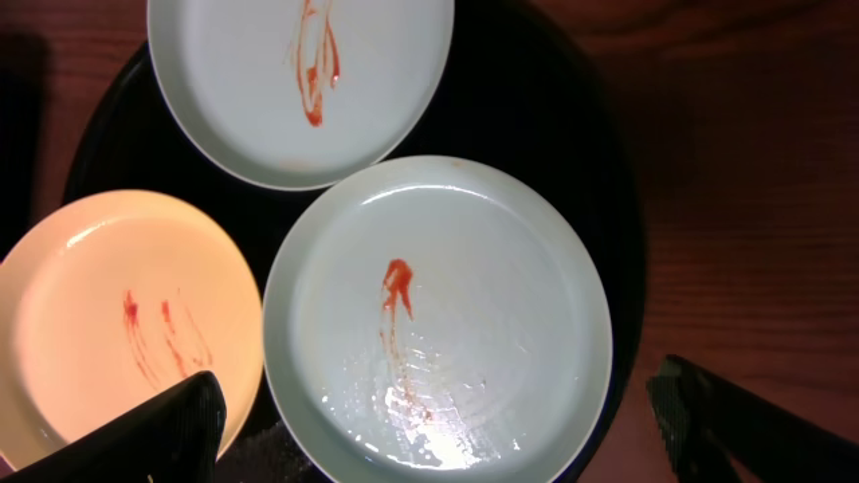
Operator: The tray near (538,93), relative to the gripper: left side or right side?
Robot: right
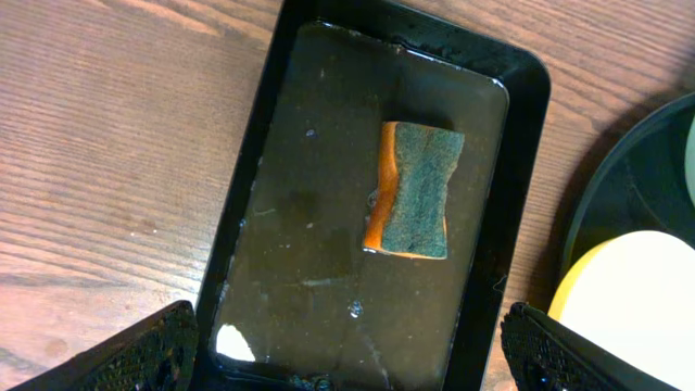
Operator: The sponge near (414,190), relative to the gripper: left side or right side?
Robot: right
